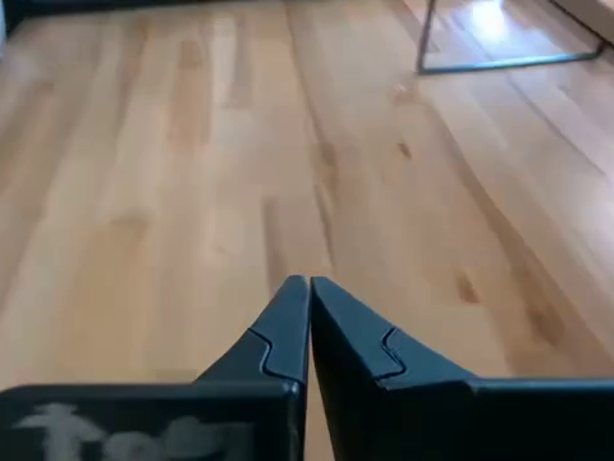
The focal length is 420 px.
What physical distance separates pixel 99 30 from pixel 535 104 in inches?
21.16

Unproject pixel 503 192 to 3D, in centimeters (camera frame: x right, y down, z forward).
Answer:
(15.4, -3.0, 33.7)

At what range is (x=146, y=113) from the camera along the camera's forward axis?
16.09 inches

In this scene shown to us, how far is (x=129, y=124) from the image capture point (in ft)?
1.30

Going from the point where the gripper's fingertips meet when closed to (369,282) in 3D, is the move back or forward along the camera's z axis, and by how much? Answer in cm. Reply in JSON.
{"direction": "forward", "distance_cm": 17.0}

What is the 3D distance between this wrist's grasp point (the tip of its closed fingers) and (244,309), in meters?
0.16

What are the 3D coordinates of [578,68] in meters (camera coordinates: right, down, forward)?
(0.293, -0.175, 0.466)

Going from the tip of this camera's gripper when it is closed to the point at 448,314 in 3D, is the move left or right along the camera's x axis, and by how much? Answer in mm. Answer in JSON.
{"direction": "right", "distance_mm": 85}

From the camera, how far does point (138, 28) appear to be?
21.18 inches

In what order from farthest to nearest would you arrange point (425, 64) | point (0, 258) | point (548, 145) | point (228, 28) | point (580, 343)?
point (228, 28)
point (425, 64)
point (548, 145)
point (0, 258)
point (580, 343)

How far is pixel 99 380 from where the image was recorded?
0.23 m

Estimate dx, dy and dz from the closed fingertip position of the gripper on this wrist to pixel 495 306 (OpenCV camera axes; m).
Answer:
(0.116, 0.030, 0.160)

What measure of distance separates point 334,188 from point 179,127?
0.17 metres

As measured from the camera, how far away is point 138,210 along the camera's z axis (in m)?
0.32

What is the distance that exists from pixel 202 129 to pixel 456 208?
0.775ft

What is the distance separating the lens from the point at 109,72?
0.46 m

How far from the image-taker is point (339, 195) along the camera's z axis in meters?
0.33

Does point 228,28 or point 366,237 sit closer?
point 366,237

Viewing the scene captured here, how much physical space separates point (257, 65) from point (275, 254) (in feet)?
0.89

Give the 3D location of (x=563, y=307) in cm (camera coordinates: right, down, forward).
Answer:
(16.0, 4.8, 27.0)

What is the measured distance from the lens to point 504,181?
1.136 feet

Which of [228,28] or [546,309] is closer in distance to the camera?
[546,309]

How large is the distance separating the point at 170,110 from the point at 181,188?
12.1 cm

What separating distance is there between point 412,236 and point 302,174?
10.4 centimetres

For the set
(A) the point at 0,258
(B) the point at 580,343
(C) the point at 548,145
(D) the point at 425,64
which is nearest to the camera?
(B) the point at 580,343

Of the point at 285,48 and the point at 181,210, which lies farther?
the point at 285,48

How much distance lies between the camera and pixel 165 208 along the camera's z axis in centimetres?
32.2
